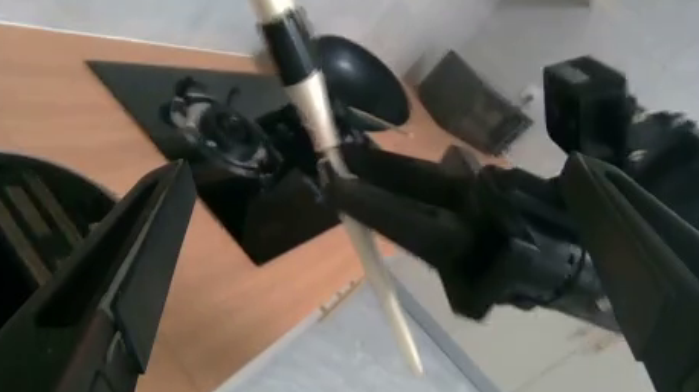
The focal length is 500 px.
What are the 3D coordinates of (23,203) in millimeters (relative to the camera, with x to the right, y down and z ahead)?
(-183, 4, 275)

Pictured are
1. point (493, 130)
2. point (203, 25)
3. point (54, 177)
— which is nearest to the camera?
point (54, 177)

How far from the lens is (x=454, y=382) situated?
232.7 cm

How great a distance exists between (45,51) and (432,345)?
207.8cm

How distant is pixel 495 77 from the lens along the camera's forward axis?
2002 millimetres

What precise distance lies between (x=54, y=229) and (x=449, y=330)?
2225 mm

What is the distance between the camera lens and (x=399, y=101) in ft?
3.923

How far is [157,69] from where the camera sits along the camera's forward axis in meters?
0.759

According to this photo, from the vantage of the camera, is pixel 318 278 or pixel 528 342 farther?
pixel 528 342

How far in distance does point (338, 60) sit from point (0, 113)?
726 mm

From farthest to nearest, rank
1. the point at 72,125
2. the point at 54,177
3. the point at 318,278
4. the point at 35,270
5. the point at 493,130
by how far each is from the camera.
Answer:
the point at 493,130 > the point at 318,278 > the point at 72,125 > the point at 54,177 > the point at 35,270

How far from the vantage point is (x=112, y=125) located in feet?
2.007

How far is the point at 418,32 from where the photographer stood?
1647mm

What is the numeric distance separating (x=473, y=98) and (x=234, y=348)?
4.799 ft

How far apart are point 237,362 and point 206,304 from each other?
0.072 m

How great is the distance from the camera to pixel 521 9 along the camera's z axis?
1.949m

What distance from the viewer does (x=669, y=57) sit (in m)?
1.784

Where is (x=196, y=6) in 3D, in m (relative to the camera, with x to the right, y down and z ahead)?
(-0.255, -0.314, 0.818)

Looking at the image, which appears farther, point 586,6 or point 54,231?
point 586,6

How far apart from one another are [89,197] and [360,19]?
113.1 cm

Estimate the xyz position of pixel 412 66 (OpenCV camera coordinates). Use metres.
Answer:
(0.228, -0.474, 1.821)

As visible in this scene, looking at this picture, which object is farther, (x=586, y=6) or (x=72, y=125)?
(x=586, y=6)

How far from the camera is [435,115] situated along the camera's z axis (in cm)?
182.3
